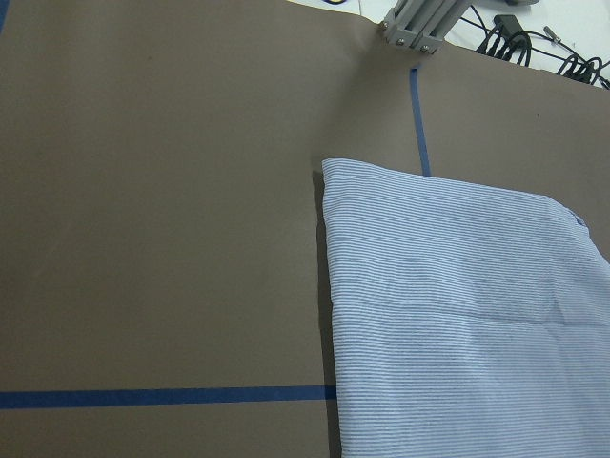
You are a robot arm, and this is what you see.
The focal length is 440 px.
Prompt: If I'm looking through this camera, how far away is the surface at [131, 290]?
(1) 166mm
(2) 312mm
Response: 2

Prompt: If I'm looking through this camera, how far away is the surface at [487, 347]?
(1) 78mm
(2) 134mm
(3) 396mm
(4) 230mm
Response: 3

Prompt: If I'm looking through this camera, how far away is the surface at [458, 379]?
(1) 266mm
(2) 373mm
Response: 2

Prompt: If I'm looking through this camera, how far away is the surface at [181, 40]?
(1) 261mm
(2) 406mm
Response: 2

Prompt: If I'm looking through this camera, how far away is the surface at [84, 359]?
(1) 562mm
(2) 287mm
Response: 2

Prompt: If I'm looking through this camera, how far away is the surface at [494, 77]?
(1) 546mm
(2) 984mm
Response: 1

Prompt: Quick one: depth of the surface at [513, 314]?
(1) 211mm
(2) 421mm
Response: 2

